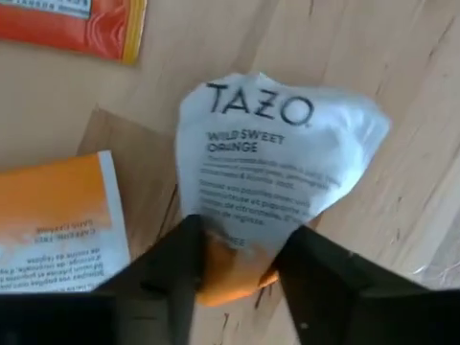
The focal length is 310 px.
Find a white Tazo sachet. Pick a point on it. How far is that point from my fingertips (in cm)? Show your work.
Where the fingertips would meet: pixel (243, 226), depth ≈ 10.9 cm
White Tazo sachet: pixel (278, 163), depth ≈ 8.4 cm
Ahead = object depth - fingertip depth = 8.4 - 10.9 = -2.5 cm
Right of the fingertips ≈ 0.7 cm
Down from the fingertips ≈ -2.1 cm
Straight-line distance = √(ahead² + right² + down²) = √((-2.5)² + 0.7² + (-2.1)²) = 3.3 cm
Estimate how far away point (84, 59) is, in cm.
10.0
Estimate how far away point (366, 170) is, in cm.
10.5
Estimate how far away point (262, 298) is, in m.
0.114
